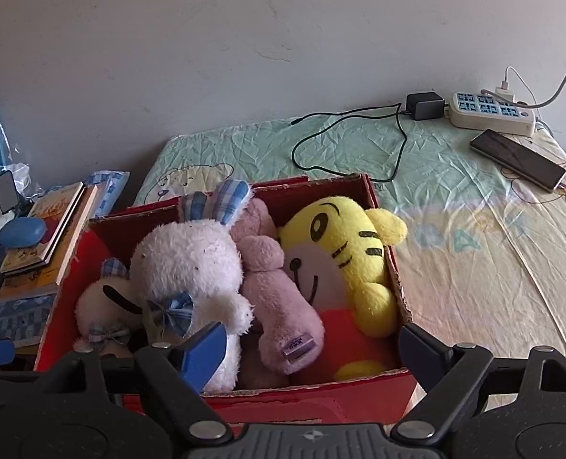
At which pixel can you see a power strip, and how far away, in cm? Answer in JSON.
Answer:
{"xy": [490, 113], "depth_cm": 53.2}

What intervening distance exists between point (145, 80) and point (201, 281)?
0.577m

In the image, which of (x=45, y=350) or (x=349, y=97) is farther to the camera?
(x=349, y=97)

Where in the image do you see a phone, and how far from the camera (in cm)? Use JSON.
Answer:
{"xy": [521, 160], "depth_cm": 46.4}

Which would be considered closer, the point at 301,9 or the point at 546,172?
the point at 546,172

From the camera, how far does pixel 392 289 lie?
9.04 inches

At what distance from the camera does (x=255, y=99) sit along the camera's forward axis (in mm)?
659

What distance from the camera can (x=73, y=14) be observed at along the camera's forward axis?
51.1cm

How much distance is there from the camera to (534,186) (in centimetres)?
43.5

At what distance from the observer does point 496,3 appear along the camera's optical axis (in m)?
0.474

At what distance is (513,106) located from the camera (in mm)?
536

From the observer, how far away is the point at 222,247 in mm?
222

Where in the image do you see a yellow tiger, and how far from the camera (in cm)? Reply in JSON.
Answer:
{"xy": [347, 255], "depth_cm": 23.5}

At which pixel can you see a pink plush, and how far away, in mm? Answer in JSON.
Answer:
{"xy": [276, 308], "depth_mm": 220}

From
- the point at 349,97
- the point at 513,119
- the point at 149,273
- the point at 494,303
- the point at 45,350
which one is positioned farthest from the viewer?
the point at 349,97

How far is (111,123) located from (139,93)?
10.4cm

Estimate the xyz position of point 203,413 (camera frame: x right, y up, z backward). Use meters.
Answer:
(-0.016, -0.036, -0.062)

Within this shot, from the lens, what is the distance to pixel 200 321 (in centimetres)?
20.8

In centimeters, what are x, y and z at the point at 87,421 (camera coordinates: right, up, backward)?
(-3.9, -3.6, -5.4)

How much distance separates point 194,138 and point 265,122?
0.486 feet

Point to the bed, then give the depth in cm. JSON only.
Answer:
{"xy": [504, 274], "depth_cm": 34.9}

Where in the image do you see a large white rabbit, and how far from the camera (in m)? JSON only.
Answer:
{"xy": [190, 265], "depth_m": 0.208}

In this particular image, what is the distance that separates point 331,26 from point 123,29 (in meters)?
0.389
